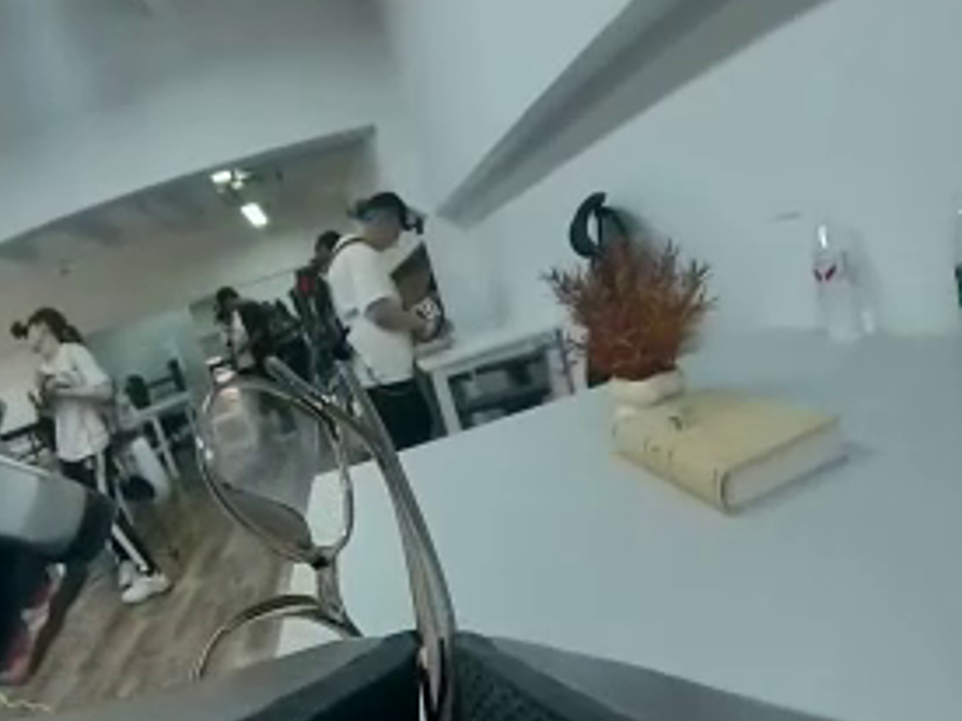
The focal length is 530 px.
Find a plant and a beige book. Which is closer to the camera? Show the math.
Plant: pixel (638, 306), depth ≈ 61.3 cm
Beige book: pixel (725, 449), depth ≈ 46.2 cm
Compare the depths: 46.2 < 61.3
Answer: beige book
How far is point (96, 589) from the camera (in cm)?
254.1
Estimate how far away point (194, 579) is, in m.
2.474
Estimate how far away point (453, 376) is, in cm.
209.6
